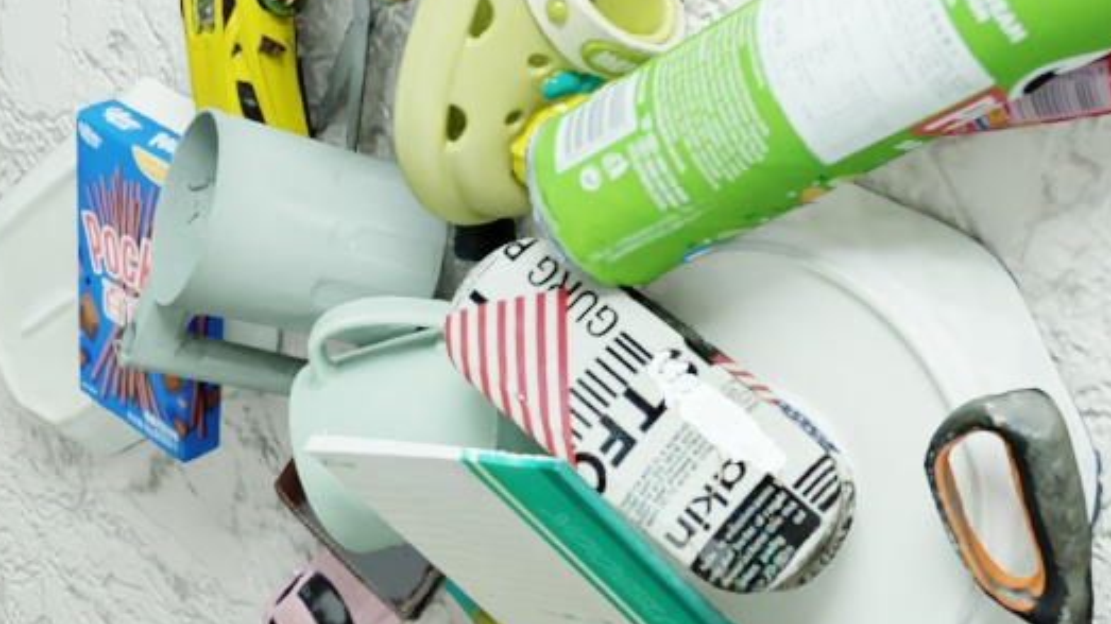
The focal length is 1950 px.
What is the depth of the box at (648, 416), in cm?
69.9
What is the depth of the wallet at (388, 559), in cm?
87.0
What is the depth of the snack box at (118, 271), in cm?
92.4
